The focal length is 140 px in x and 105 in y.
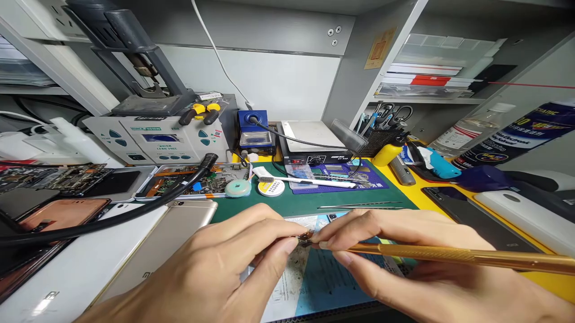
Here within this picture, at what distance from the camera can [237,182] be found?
25.4 centimetres

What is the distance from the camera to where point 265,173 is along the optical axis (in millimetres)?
298

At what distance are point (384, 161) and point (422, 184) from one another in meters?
0.094

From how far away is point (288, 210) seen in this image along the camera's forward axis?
0.791ft

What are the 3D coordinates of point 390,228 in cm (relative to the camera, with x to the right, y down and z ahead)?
(6.6, 5.6, 9.0)

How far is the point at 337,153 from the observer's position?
32.1 centimetres

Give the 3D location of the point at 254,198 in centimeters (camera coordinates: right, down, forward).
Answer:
(-5.6, 8.7, 25.9)

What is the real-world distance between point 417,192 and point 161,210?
0.459 metres

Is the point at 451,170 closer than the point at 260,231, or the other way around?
the point at 260,231

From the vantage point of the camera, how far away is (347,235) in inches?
3.92

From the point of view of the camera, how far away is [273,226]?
0.107 m

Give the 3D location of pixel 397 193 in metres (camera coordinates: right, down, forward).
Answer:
(0.222, 0.083, 0.285)

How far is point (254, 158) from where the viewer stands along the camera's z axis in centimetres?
34.0

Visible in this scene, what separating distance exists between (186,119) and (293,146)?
193mm

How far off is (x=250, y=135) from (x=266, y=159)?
8.7 centimetres

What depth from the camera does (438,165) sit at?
318 millimetres

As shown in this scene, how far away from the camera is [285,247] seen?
11.4cm

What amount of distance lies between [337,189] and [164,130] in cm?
33.1

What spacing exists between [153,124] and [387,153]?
451 mm
